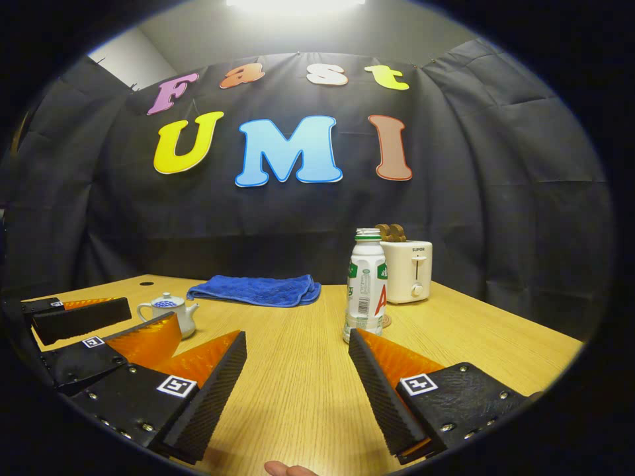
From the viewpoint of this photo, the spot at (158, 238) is 641 mm away.
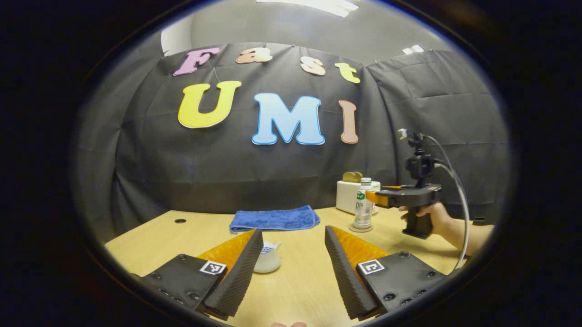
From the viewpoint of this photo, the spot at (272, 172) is 701 mm away.
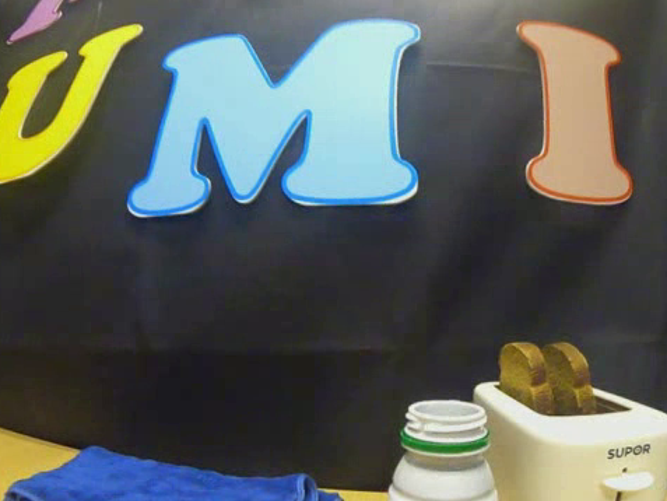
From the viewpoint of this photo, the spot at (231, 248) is 497 mm away.
